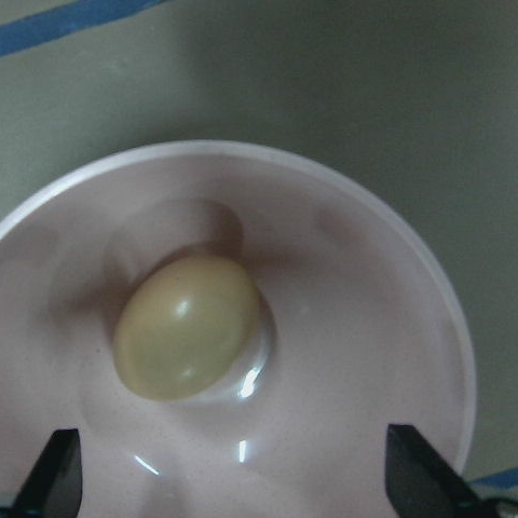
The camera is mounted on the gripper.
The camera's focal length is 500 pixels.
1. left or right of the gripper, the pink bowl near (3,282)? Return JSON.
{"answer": "left"}
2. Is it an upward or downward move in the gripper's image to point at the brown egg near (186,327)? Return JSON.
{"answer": "up"}
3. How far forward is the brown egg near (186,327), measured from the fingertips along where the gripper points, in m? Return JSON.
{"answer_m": 0.007}
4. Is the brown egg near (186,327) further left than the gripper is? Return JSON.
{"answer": true}
